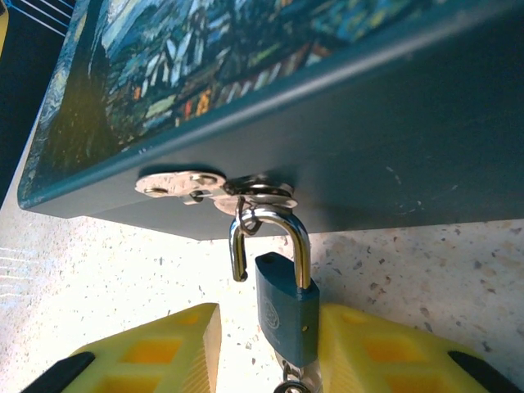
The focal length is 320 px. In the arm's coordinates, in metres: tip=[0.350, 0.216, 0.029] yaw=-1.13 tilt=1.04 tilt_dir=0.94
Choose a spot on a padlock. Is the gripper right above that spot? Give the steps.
Padlock: at (286, 308)
Going straight down, the gripper lands at: (267, 318)
Gap right in the image: about 0.010 m
Gap up in the image: about 0.002 m
Image right, in the arm's axes = (cos(yaw), sin(yaw)) = (cos(-1.13), sin(-1.13)) = (0.427, -0.904)
Image up, in the arm's axes = (-sin(yaw), cos(yaw)) = (0.904, 0.427)
Move = gap right * image right + gap up * image up = 0.010 * (0.427, -0.904) + 0.002 * (0.904, 0.427) = (0.006, -0.008) m
Goal = tip + move = (0.350, 0.216) + (0.006, -0.008) = (0.356, 0.208) m
Distance to move = sqrt(0.006^2 + (-0.008)^2) = 0.010 m
Lined up (within 0.02 m)? 0.010 < 0.02, so yes
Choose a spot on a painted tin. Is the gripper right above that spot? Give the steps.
Painted tin: at (393, 139)
Going straight down, the gripper lands at: (267, 318)
Gap right in the image: about 0.053 m
Gap up in the image: about 0.019 m
Image right, in the arm's axes = (cos(yaw), sin(yaw)) = (cos(-1.13), sin(-1.13)) = (0.427, -0.904)
Image up, in the arm's axes = (-sin(yaw), cos(yaw)) = (0.904, 0.427)
Move = gap right * image right + gap up * image up = 0.053 * (0.427, -0.904) + 0.019 * (0.904, 0.427) = (0.040, -0.040) m
Goal = tip + move = (0.350, 0.216) + (0.040, -0.040) = (0.390, 0.176) m
Distance to move = sqrt(0.040^2 + (-0.040)^2) = 0.057 m
Lined up (within 0.02 m)? 0.057 >= 0.02, so no
